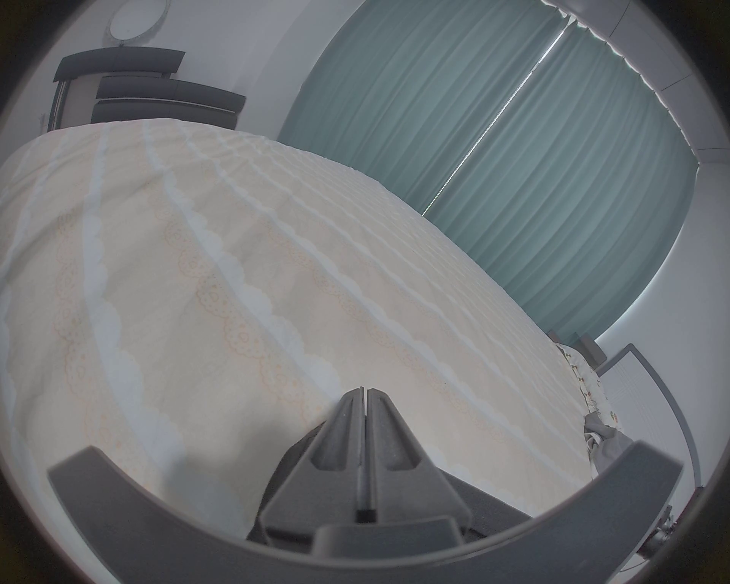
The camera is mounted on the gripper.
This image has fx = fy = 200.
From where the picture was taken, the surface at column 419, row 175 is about 48.7 inches away.
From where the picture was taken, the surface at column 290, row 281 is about 5.3 inches away.
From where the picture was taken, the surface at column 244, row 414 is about 2.6 inches away.
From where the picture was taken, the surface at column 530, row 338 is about 19.7 inches away.
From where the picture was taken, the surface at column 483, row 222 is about 45.7 inches away.
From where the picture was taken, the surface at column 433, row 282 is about 11.6 inches away.
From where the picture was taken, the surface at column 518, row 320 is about 21.7 inches away.
